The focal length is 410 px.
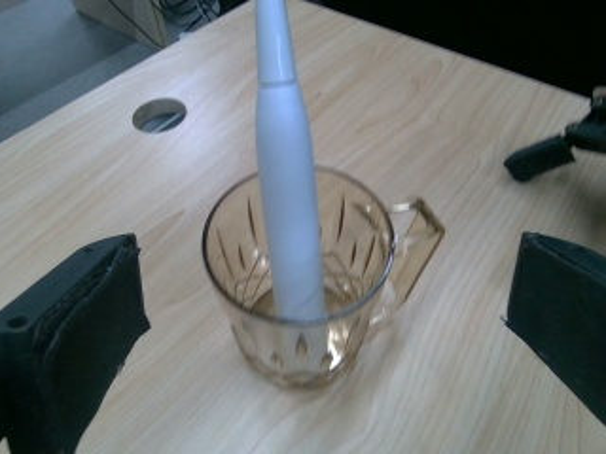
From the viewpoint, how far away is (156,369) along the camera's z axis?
0.231 meters

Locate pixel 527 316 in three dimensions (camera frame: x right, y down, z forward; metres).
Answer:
(0.049, 0.020, 0.093)

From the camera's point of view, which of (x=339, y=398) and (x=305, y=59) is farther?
(x=305, y=59)

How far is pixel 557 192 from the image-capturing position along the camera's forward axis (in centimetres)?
31.2

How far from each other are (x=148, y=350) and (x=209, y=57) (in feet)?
1.020

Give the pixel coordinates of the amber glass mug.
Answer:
[353, 258]

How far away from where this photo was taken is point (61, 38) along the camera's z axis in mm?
1577

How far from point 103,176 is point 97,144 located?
0.041 metres

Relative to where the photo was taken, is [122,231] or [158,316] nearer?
[158,316]

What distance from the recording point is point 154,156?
335 millimetres

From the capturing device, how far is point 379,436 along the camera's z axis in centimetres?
21.3

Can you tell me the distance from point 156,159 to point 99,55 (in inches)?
57.38

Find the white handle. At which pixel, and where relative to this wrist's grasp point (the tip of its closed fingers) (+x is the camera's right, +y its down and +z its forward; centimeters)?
(286, 190), offset (-1.0, -2.2, 5.3)

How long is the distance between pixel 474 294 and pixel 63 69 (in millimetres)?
1659

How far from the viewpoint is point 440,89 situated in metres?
0.386

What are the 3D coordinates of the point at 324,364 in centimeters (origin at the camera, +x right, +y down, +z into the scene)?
(1.0, 6.3, 19.0)

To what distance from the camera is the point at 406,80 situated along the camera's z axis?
396mm

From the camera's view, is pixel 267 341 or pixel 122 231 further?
pixel 122 231

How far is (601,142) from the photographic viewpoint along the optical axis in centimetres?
26.6
